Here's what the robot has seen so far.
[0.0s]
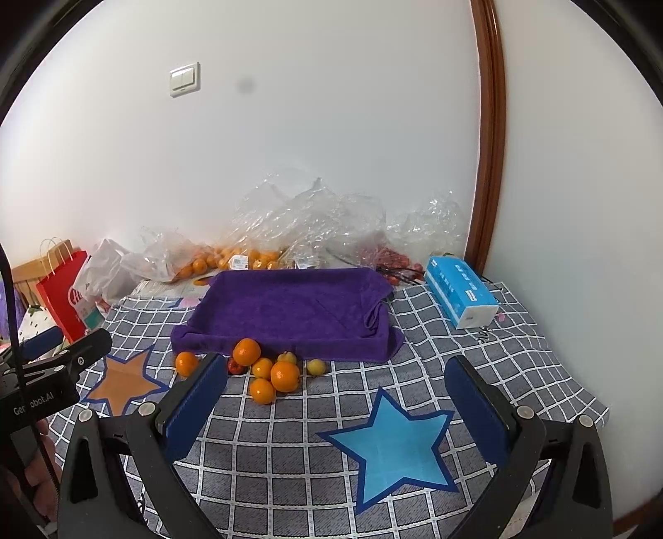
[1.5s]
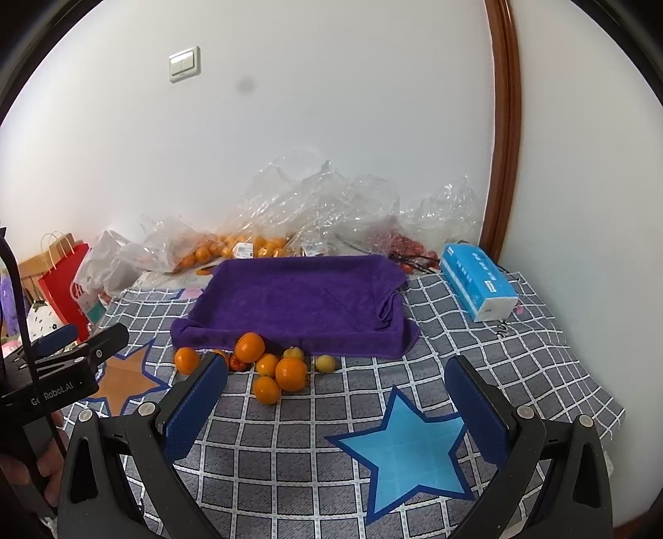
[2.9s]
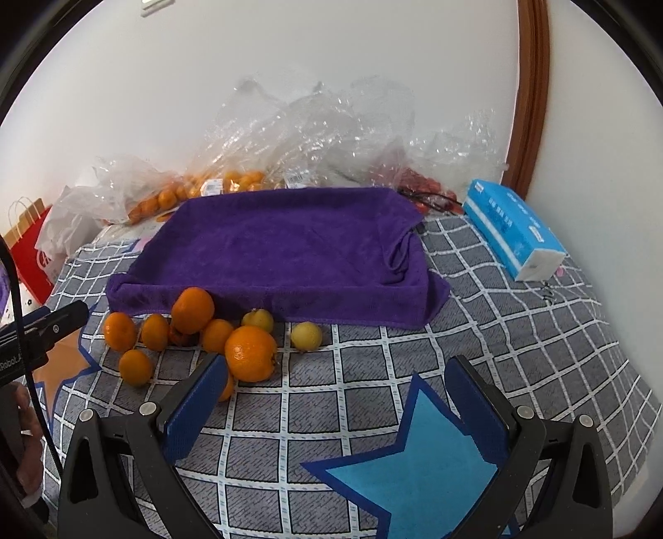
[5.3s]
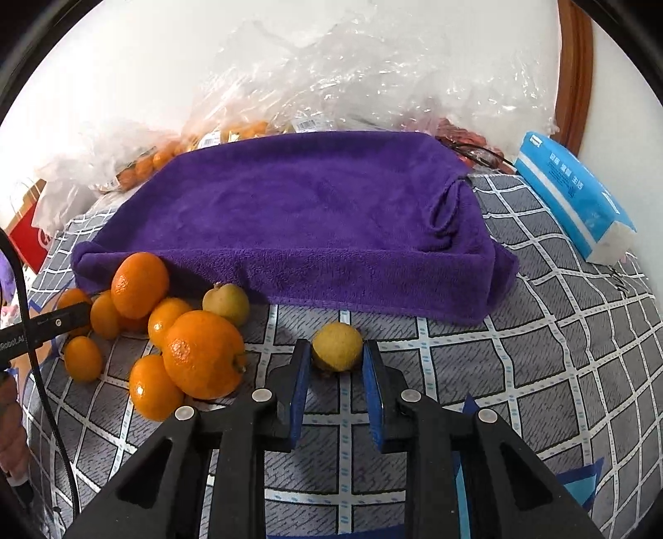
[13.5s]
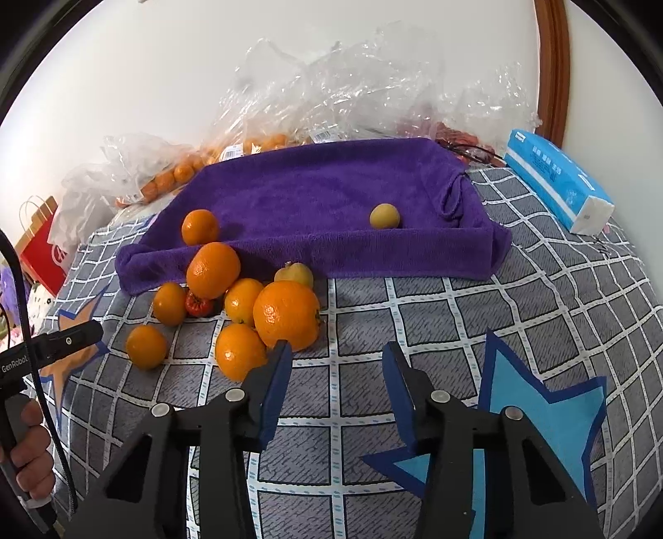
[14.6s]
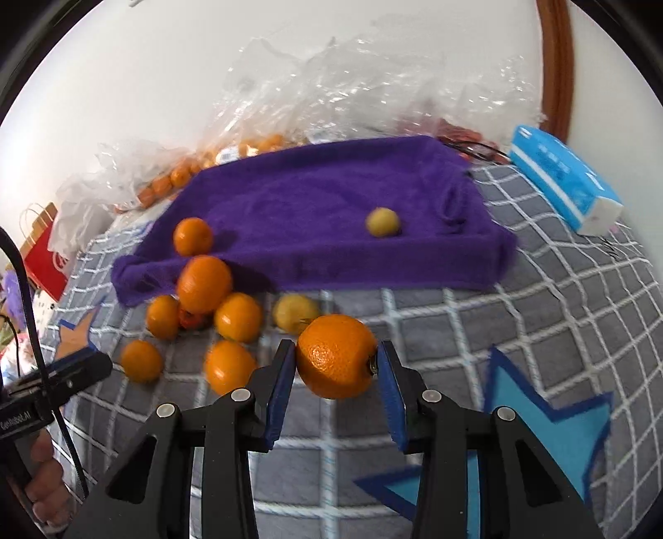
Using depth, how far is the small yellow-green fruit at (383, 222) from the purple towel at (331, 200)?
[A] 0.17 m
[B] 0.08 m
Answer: [B] 0.08 m
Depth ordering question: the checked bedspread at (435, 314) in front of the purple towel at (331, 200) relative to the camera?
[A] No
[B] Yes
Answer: [B] Yes
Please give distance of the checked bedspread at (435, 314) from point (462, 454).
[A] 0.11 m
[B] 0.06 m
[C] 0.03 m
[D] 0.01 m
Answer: [A] 0.11 m
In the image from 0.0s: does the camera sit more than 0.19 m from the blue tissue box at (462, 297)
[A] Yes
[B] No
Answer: [A] Yes
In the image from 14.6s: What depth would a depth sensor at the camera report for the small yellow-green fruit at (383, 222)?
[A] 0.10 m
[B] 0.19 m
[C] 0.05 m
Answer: [B] 0.19 m
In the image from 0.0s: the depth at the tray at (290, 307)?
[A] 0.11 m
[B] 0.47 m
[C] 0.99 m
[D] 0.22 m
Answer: [B] 0.47 m
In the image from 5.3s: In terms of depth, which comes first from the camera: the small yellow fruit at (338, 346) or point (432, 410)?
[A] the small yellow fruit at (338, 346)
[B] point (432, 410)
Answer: [B] point (432, 410)
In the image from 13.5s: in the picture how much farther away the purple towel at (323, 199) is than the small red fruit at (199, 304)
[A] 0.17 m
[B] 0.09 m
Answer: [B] 0.09 m
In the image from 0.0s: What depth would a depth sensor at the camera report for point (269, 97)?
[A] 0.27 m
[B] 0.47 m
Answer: [B] 0.47 m
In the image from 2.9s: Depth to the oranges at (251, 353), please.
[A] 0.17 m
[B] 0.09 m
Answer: [A] 0.17 m
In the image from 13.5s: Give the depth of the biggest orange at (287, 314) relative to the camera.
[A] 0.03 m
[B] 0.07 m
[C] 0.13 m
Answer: [C] 0.13 m
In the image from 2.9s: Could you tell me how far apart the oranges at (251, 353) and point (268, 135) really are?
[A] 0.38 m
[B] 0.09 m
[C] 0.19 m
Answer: [A] 0.38 m
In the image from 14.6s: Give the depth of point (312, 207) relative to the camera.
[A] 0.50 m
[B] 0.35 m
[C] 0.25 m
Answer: [C] 0.25 m
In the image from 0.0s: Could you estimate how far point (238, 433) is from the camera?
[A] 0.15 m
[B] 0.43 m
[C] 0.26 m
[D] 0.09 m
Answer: [C] 0.26 m
